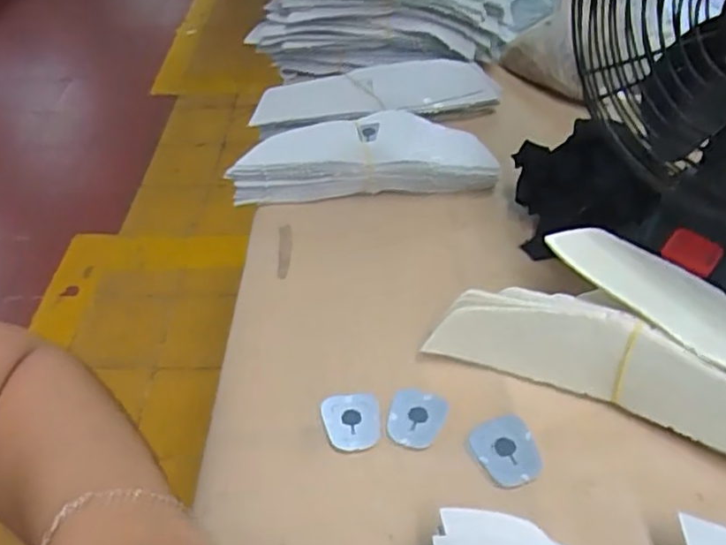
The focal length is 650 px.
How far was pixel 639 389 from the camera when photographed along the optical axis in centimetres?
37.1

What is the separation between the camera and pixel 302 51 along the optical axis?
622 millimetres

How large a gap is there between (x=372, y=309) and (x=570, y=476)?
0.533ft

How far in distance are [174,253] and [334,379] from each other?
1220mm

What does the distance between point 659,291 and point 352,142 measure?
244 millimetres

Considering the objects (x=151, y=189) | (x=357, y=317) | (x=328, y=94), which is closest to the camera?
(x=357, y=317)

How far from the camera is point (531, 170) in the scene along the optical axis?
49.1 centimetres

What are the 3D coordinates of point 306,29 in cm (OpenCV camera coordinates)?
(-5.3, -23.1, 60.8)

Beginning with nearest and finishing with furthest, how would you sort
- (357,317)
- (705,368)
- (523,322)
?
(705,368)
(523,322)
(357,317)

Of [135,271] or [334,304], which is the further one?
[135,271]

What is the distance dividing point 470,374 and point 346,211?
17.5 centimetres

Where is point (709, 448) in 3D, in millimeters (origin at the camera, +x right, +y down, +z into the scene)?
(188, 95, 362)

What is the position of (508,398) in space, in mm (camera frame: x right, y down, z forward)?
(85, 74, 387)

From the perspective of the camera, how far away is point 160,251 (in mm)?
1548

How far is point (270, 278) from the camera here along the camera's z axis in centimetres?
46.2

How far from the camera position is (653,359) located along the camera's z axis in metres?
0.361

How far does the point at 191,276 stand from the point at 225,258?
91 mm

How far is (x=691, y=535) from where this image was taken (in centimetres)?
30.8

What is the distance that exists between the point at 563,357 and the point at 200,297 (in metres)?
1.186

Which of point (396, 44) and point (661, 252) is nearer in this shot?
point (661, 252)

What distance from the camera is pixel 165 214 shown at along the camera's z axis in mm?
1660

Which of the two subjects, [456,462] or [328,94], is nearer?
[456,462]

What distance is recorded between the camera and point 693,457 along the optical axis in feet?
1.188
